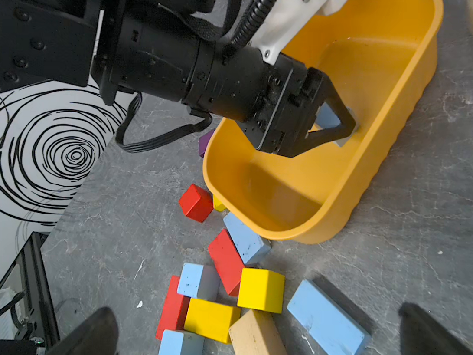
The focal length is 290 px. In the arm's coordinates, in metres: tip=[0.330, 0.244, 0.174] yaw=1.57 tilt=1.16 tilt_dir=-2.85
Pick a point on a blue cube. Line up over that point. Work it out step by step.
Blue cube: at (342, 337)
Going straight down, the gripper lands at: (384, 347)
Offset right in the picture: about -0.025 m
Offset up in the picture: about 0.006 m
Picture right, in the arm's axes = (cos(yaw), sin(yaw)) = (cos(1.57), sin(1.57)) = (0.001, 1.000)
Picture up, in the arm's axes = (-sin(yaw), cos(yaw)) = (-1.000, 0.001)
Move = offset right * picture right + offset up * picture up = -0.025 * (0.001, 1.000) + 0.006 * (-1.000, 0.001) = (-0.006, -0.025) m
Target = tip + move = (0.330, 0.244) + (-0.006, -0.025) = (0.324, 0.219) m
Distance to move = sqrt((-0.006)^2 + (-0.025)^2) = 0.026 m
Lined up before moving (within 0.02 m)? 0.026 >= 0.02, so no
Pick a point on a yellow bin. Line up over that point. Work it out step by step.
Yellow bin: at (371, 44)
Going straight down, the gripper lands at: (384, 347)
Offset right in the picture: about 0.051 m (measured parallel to the ground, though from here the point appears left of the landing spot)
Offset up in the picture: about 0.269 m
Picture right, in the arm's axes = (cos(yaw), sin(yaw)) = (cos(1.57), sin(1.57)) = (0.001, 1.000)
Picture up, in the arm's axes = (-sin(yaw), cos(yaw)) = (-1.000, 0.001)
Move = offset right * picture right + offset up * picture up = 0.051 * (0.001, 1.000) + 0.269 * (-1.000, 0.001) = (-0.269, 0.051) m
Target = tip + move = (0.330, 0.244) + (-0.269, 0.051) = (0.061, 0.295) m
Distance to move = sqrt((-0.269)^2 + 0.051^2) = 0.274 m
Lined up before moving (within 0.02 m)? 0.274 >= 0.02, so no
